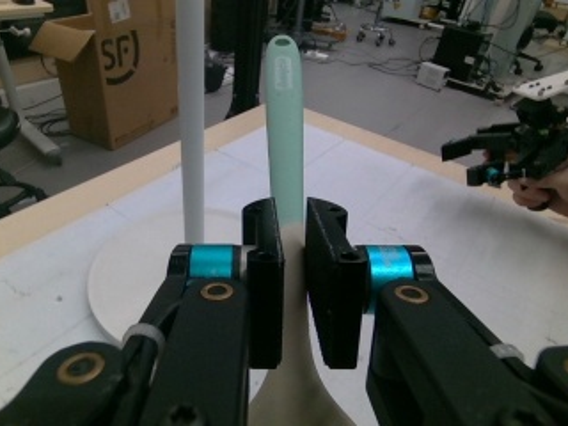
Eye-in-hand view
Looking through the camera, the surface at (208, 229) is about 43.7 cm away.
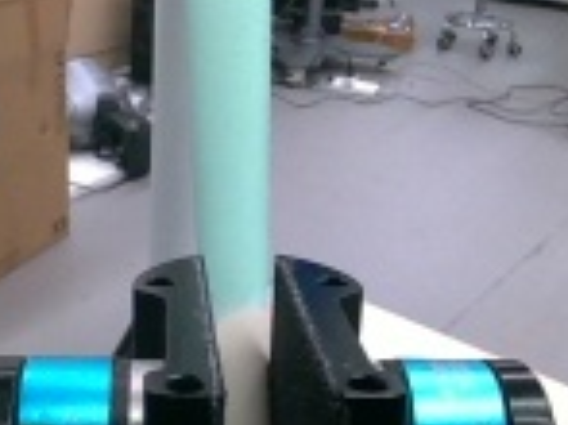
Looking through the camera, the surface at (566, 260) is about 241.9 cm away.
